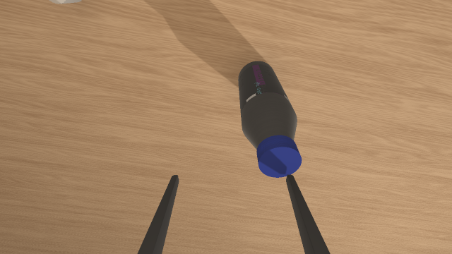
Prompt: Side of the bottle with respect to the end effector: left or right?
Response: right

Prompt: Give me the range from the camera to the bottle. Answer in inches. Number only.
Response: 6.1

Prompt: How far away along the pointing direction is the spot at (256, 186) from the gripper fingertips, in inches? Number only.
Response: 6.4

